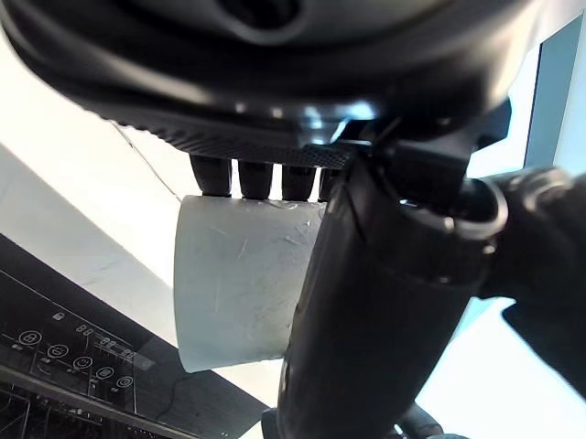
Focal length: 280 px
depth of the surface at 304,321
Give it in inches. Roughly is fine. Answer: 3 in
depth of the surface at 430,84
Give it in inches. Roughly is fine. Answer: 2 in
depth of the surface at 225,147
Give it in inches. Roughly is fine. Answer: 3 in
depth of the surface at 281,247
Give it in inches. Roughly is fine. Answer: 4 in
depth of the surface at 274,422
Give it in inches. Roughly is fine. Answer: 8 in
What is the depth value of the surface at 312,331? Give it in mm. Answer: 66 mm
